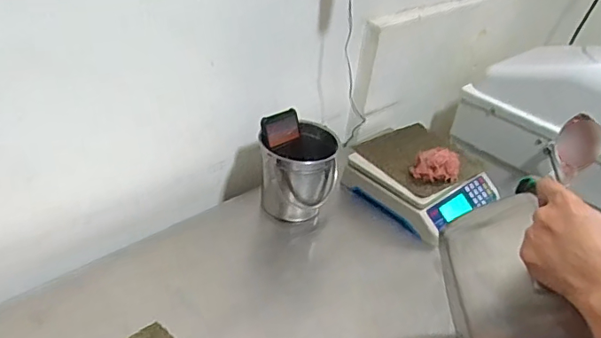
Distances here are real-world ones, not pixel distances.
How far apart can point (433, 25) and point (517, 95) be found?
377 mm

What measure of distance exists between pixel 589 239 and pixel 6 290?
721 millimetres

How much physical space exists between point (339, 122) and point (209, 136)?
0.329 meters

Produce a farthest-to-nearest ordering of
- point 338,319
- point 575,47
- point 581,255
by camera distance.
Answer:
1. point 575,47
2. point 338,319
3. point 581,255

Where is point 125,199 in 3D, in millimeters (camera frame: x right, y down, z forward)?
(-273, 47, 792)

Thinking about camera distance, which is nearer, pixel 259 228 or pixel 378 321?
pixel 378 321

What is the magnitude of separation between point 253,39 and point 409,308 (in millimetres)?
494

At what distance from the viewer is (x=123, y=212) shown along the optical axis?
793 millimetres

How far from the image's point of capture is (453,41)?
1.203m

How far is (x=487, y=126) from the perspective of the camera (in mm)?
1210

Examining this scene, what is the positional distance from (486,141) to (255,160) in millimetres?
606

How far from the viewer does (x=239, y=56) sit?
2.795 ft

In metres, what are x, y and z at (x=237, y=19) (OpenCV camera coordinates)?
(-0.103, -0.244, 0.826)

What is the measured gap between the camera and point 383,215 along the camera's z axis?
93.7 centimetres

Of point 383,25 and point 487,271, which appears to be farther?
point 383,25

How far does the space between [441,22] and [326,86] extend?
0.316 metres

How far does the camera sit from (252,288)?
0.765 meters

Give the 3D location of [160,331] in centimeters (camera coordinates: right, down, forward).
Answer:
(-18.1, 20.8, 65.4)

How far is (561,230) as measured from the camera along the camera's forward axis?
445 millimetres

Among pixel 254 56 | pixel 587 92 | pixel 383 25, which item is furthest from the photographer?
pixel 587 92

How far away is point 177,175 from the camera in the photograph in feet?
2.803

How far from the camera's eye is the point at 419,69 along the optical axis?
1159mm

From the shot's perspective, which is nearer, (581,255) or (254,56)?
(581,255)
